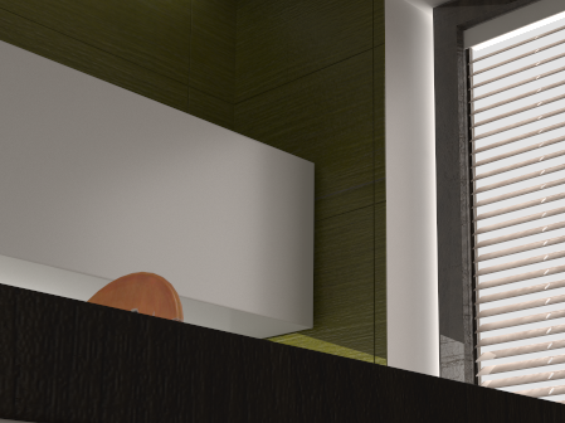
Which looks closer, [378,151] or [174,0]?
[378,151]

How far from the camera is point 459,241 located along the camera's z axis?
8.85 feet

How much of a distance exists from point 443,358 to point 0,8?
1.32 metres

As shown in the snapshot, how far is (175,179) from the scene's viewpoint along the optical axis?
8.34ft

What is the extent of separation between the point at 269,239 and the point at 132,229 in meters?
0.40

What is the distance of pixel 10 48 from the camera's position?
2317 mm

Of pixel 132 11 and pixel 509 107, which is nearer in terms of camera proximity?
pixel 132 11

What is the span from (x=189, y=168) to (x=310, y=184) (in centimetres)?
39

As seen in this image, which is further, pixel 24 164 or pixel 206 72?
pixel 206 72

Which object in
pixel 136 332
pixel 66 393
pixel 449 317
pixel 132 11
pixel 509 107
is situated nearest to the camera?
pixel 66 393

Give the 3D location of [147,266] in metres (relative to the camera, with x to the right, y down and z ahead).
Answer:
(-0.29, 0.12, 2.43)

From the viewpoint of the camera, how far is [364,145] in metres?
2.79

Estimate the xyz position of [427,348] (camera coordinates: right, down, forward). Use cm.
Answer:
(35, 33, 268)

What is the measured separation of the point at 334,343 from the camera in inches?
106

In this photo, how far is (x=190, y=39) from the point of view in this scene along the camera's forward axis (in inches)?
124

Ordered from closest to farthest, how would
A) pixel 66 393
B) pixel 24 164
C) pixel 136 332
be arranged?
pixel 66 393 < pixel 136 332 < pixel 24 164

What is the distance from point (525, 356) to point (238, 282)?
9.01 m

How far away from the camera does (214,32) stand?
3.22 meters

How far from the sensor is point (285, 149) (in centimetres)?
300

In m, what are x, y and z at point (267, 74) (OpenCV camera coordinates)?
(-0.04, -0.37, 3.13)

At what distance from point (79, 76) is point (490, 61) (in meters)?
10.2

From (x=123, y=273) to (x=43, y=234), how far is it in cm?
20

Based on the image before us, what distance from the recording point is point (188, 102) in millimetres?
3089
